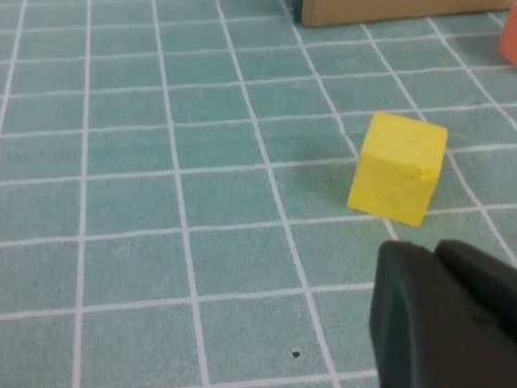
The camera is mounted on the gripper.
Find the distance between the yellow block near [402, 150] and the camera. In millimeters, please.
280 millimeters
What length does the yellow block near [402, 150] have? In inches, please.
1.9 inches
